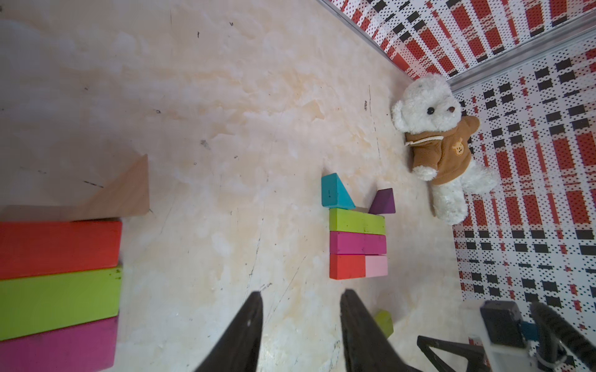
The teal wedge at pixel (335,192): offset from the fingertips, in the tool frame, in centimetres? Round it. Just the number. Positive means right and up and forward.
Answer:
[5, -5, 18]
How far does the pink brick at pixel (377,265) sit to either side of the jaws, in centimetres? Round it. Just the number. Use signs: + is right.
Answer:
12
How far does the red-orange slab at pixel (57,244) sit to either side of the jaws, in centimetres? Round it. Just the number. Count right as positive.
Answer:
-15
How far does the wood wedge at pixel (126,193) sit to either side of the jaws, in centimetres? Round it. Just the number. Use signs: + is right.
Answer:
-12
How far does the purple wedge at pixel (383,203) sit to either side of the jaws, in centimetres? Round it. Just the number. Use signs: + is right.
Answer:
14
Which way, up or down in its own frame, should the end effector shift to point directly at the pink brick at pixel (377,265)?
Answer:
down
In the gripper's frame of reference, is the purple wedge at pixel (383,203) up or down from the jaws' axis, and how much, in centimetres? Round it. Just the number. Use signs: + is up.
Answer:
-10
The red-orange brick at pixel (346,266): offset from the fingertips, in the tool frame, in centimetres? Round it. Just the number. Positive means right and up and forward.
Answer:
[6, -13, 14]
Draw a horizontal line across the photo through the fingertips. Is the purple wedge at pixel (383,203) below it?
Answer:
no
